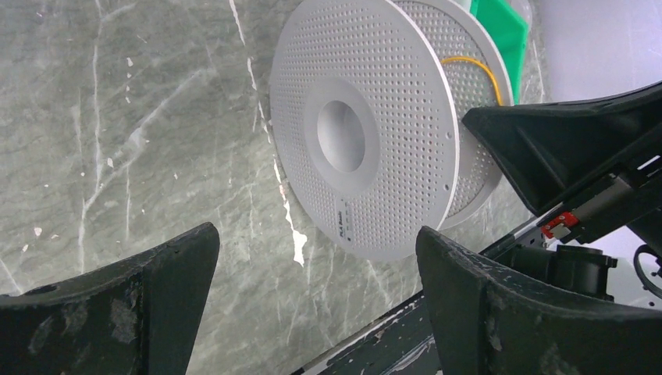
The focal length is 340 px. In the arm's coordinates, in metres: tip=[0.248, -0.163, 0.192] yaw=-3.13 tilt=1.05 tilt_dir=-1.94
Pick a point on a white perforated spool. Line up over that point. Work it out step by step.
White perforated spool: pixel (364, 120)
Where the gripper would land: (212, 215)
Error right in the image ≈ 0.064 m
Error up in the image ≈ 0.068 m
Image right, in the arm's axes = (cos(yaw), sin(yaw)) = (cos(-3.13), sin(-3.13)) = (-1.000, -0.012)
Image up, in the arm's axes = (-sin(yaw), cos(yaw)) = (0.012, -1.000)
Move = error right × image right + error up × image up = 0.064 × (-1.000, -0.012) + 0.068 × (0.012, -1.000) = (-0.063, -0.069) m
New position = tip + move = (0.248, -0.163) + (-0.063, -0.069) = (0.185, -0.232) m
Distance to move = √((-0.063)² + (-0.069)²) = 0.093 m
Lined up before the move (within 0.02 m)? 0.093 ≥ 0.02, so no
